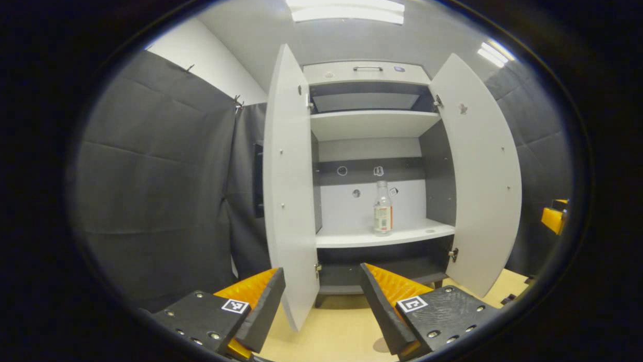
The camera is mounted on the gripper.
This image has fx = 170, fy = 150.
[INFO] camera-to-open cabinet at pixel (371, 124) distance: 60.2 centimetres
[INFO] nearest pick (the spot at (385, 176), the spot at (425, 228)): The spot at (425, 228)
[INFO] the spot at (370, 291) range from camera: 10.3 centimetres
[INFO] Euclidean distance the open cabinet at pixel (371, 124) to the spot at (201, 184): 95.3 centimetres
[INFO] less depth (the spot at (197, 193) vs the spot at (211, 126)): The spot at (197, 193)
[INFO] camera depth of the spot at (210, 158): 87.5 centimetres
